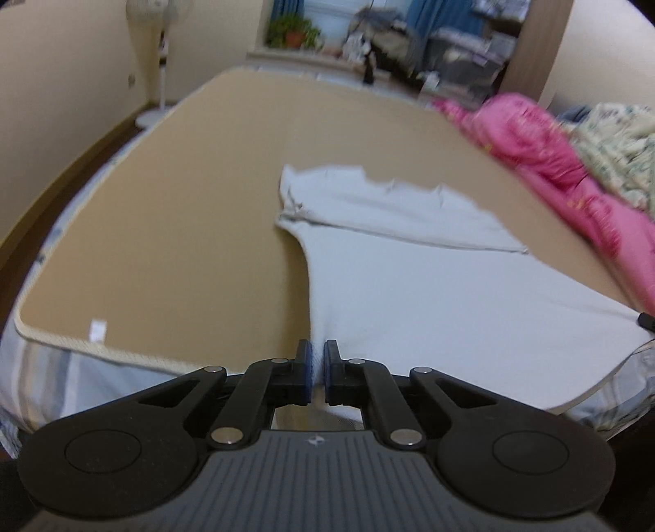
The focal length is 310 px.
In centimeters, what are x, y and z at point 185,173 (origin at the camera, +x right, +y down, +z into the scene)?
(-28.3, -21.7, 57.2)

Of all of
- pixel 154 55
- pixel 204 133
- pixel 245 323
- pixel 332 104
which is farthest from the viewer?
pixel 154 55

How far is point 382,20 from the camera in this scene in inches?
66.62

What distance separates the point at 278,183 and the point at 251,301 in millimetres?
300

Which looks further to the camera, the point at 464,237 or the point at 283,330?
the point at 464,237

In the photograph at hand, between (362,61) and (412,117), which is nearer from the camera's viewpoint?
(412,117)

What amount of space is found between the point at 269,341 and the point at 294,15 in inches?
101.75

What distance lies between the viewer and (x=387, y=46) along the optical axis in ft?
6.03

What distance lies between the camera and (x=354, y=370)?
11.0 cm

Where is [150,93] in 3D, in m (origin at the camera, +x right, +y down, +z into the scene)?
(-1.257, -1.359, 1.700)

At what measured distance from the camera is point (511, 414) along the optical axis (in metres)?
0.06

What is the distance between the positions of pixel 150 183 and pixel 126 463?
61.3 cm

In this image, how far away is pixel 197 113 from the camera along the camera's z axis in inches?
31.91

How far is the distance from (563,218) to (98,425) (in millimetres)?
1410

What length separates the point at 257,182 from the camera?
587mm

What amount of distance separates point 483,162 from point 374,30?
1602mm

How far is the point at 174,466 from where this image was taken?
48 millimetres

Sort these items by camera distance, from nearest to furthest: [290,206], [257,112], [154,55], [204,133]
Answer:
[290,206] < [204,133] < [257,112] < [154,55]

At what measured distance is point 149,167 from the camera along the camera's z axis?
56.8 cm

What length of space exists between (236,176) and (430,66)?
2408 mm

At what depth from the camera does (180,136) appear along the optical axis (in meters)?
0.68

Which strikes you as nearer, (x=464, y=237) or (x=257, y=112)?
(x=464, y=237)

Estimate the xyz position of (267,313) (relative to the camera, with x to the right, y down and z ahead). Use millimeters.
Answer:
(-68, 48, 392)
